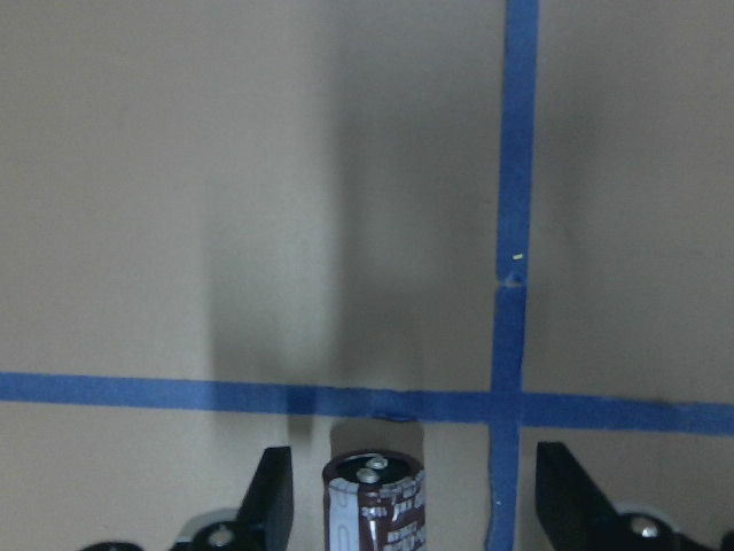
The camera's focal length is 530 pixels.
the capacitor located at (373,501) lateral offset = left: 12 mm
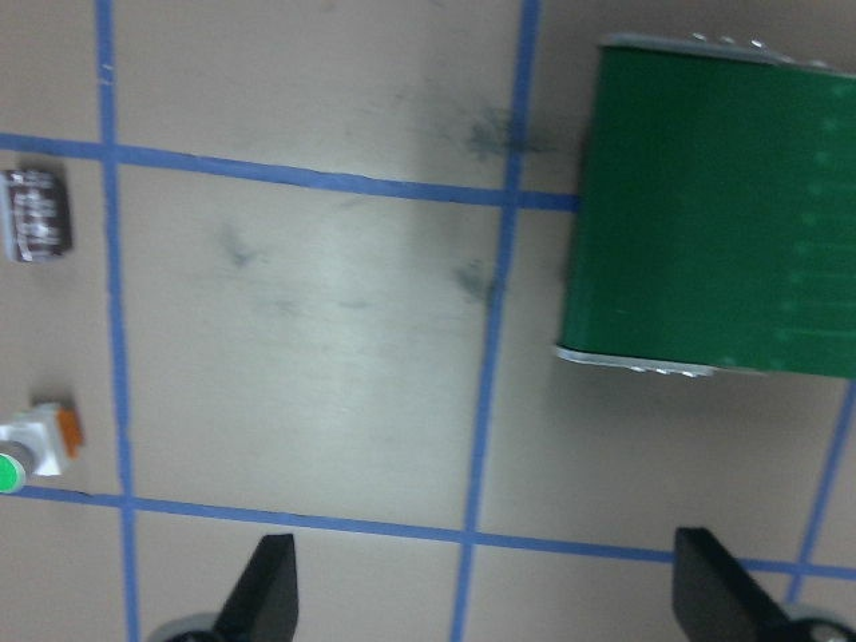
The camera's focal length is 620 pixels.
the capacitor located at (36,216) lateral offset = left: 249 mm
